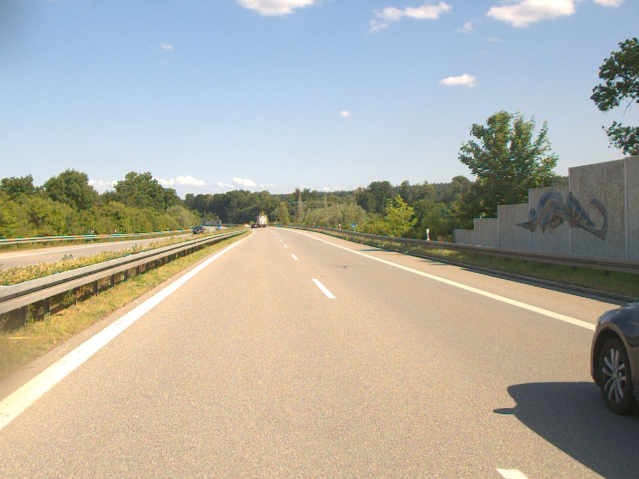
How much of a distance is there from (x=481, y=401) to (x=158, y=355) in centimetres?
393

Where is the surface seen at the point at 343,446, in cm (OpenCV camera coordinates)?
(17, 137, 569)

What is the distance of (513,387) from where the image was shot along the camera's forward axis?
26.0ft

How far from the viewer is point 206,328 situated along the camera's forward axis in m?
11.8

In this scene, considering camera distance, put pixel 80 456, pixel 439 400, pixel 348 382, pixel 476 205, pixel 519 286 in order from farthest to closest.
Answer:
pixel 476 205 > pixel 519 286 > pixel 348 382 > pixel 439 400 > pixel 80 456

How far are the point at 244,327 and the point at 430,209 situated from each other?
44.7 m

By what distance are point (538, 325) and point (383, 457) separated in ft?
25.8

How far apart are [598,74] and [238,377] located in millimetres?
42315

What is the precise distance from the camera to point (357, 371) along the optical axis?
853 centimetres

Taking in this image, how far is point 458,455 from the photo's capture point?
5.51 metres

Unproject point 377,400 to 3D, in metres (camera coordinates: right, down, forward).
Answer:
(0.50, 1.34, 7.15)

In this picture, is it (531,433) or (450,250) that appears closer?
(531,433)

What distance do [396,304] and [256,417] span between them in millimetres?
9684

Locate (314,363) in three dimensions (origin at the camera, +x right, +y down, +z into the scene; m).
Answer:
(-0.06, 1.30, 8.96)

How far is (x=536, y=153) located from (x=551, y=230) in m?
14.9

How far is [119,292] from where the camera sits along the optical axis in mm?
17185

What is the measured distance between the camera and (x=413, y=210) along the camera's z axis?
67.0 m

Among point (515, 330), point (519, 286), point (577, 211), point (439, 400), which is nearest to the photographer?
point (439, 400)

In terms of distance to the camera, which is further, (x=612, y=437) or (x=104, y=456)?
(x=612, y=437)

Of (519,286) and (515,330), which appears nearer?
(515,330)

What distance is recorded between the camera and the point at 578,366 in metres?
9.13

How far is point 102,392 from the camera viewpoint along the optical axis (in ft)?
23.7

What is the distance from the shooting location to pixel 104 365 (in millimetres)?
8562
